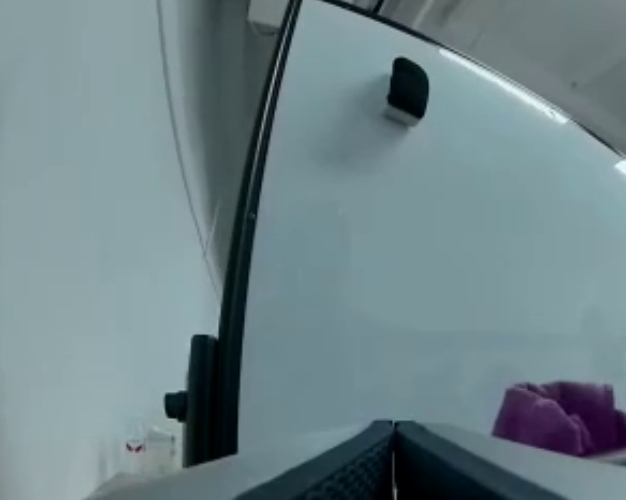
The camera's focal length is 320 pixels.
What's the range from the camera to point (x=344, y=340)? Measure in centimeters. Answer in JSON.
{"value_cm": 29.6}
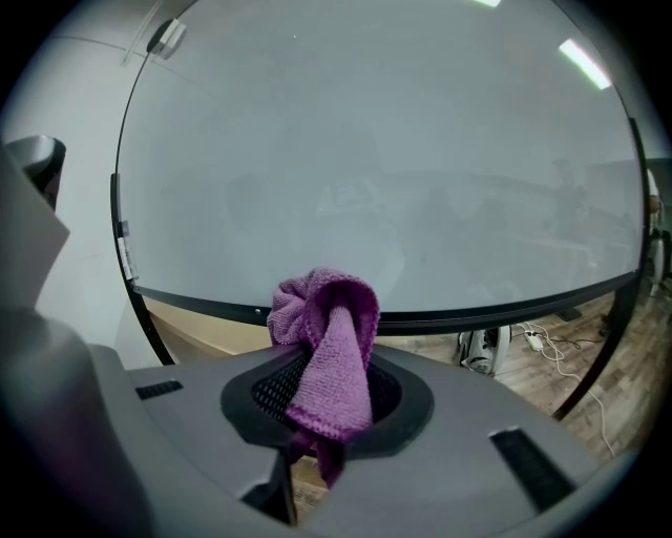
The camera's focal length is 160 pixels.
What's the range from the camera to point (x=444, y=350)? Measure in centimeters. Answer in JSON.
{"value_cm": 84.9}
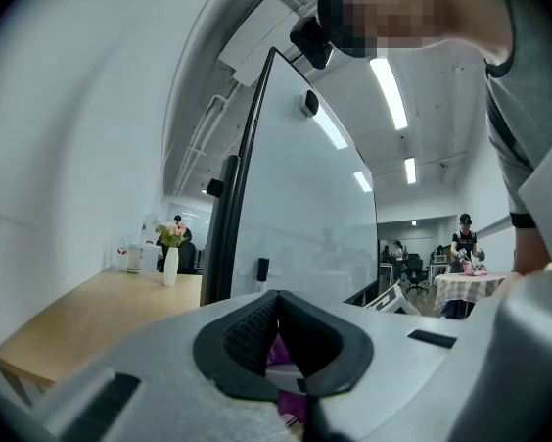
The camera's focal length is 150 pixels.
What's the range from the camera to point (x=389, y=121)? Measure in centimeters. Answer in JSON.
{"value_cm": 203.8}
